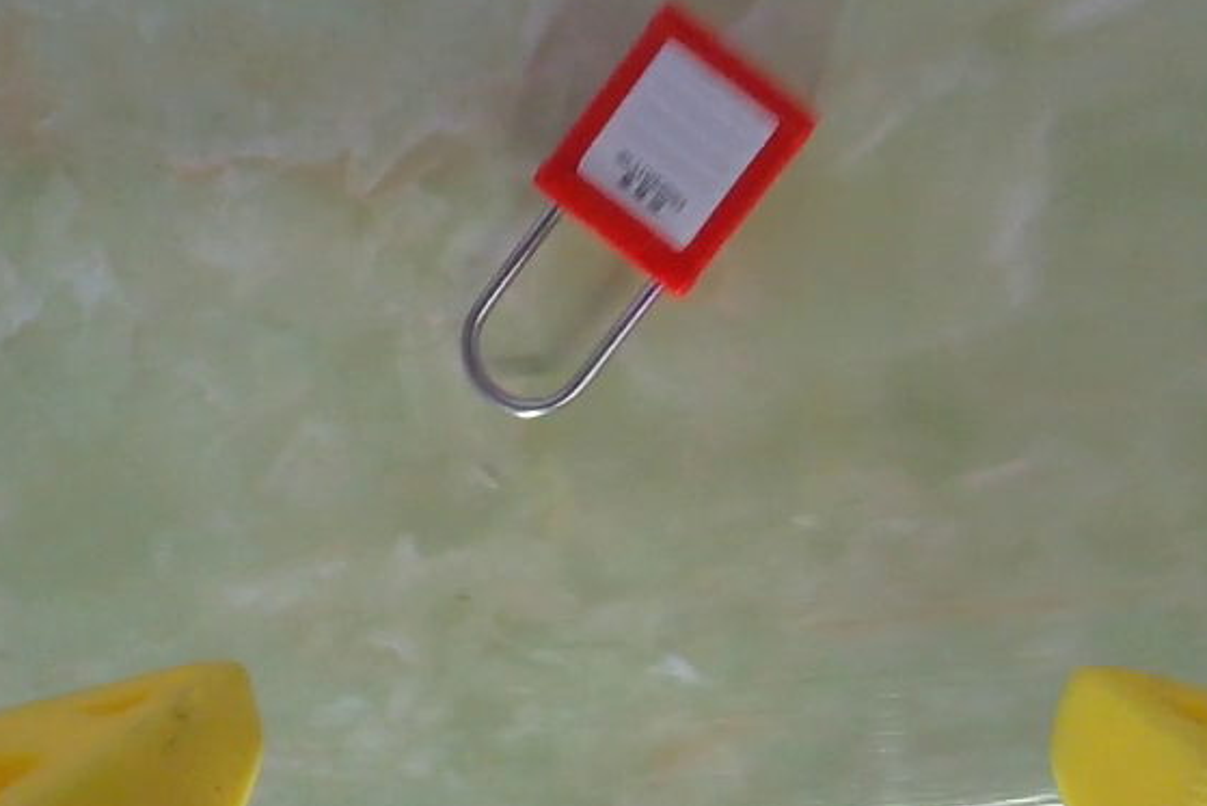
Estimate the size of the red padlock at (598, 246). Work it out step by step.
Physical span ~ 8.9 cm
Edges: (484, 394), (744, 60)
Span in pixels = sqrt((744 - 484)**2 + (394 - 60)**2) = 423 px
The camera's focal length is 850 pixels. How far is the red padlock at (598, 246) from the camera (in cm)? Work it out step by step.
Depth = focal length * physical span / span in pixels = 850 * 8.9 / 423 = 17.9 cm
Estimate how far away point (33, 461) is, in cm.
20.1
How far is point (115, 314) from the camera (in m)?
0.196
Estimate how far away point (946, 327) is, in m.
0.187
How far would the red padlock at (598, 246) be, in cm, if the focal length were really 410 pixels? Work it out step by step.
Depth = focal length * physical span / span in pixels = 410 * 8.9 / 423 = 8.6 cm
